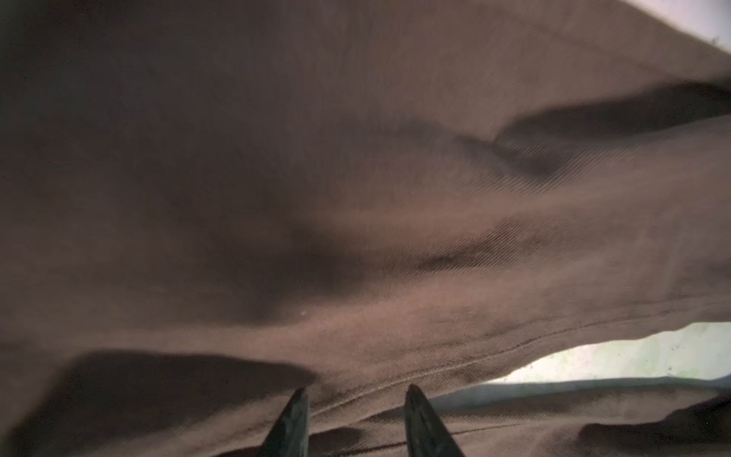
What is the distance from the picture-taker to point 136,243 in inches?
3.99

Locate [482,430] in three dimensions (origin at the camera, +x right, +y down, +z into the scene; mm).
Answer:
(88, 122, 178)

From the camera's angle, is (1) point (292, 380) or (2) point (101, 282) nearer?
(2) point (101, 282)

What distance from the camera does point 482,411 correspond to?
175 millimetres

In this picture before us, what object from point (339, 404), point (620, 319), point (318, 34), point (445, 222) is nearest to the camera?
point (318, 34)

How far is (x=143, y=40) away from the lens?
85mm

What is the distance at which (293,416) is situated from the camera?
7.6 cm

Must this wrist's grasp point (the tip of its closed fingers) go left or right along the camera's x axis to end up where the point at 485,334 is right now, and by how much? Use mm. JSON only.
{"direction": "right", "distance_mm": 78}

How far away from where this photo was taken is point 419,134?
0.363 ft

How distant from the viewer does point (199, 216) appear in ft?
0.34

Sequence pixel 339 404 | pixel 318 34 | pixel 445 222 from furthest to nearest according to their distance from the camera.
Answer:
pixel 339 404 > pixel 445 222 > pixel 318 34

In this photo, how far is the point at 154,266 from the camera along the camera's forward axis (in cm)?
10.5

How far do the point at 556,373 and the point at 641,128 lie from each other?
155 millimetres

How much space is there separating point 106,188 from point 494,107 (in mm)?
161

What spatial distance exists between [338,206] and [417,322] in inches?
2.95

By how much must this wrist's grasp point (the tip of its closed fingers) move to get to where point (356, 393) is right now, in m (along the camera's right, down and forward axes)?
(0.000, 0.029, 0.051)

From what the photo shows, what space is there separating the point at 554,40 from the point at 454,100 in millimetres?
55

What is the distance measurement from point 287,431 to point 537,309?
6.28 inches

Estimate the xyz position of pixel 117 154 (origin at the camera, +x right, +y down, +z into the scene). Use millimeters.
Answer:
(-86, -30, 91)

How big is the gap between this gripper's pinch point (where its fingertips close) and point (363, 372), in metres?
0.05

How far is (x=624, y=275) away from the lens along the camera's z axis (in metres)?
0.17

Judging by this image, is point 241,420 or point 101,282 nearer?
point 101,282

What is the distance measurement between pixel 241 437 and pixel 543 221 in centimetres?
19.1

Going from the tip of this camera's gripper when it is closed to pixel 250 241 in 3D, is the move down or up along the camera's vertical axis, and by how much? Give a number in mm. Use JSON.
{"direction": "up", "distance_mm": 52}

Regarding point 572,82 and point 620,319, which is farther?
point 620,319

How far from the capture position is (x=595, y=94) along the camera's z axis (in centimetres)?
12.8

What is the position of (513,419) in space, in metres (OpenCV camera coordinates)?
(0.111, 0.116, 0.181)
